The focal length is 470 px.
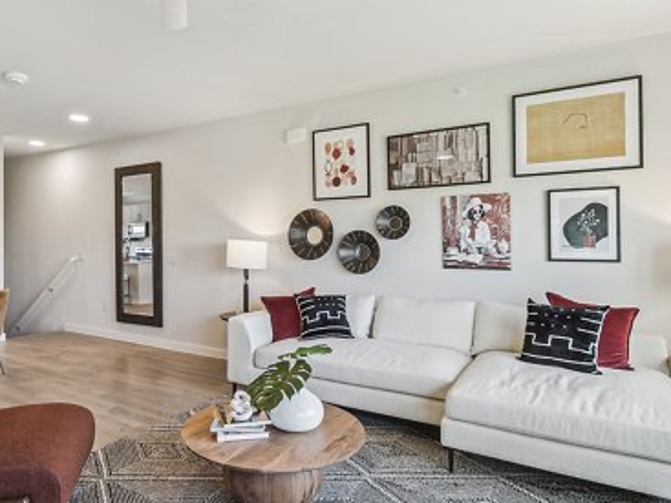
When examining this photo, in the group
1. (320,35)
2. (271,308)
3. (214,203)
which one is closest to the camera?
(320,35)

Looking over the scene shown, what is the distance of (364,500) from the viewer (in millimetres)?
2243

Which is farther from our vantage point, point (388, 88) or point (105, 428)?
point (388, 88)

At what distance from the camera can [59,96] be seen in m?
4.00

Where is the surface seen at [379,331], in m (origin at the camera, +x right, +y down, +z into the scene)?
(0.31, 0.64, 3.77)

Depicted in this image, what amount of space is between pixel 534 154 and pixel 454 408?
2084 millimetres

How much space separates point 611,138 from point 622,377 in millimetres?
1674

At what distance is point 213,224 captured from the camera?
502 cm

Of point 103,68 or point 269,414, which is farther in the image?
point 103,68

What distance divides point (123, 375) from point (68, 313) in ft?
8.79

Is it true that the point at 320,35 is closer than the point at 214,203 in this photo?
Yes

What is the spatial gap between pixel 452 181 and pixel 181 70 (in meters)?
2.29

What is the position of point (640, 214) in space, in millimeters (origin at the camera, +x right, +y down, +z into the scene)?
(1968, -228, 3458)

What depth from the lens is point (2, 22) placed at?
2.68 meters

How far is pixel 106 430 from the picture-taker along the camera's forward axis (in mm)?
2856

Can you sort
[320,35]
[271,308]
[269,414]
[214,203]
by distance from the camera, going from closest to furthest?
[269,414]
[320,35]
[271,308]
[214,203]

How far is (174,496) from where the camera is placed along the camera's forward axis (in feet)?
7.03

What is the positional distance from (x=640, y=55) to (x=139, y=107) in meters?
3.98

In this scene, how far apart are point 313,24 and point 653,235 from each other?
258cm

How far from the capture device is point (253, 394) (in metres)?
2.06

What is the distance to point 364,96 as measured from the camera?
4.35m

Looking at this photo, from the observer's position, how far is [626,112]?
3.50 meters

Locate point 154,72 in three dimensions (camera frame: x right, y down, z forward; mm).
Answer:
(-1425, -1389, 3588)
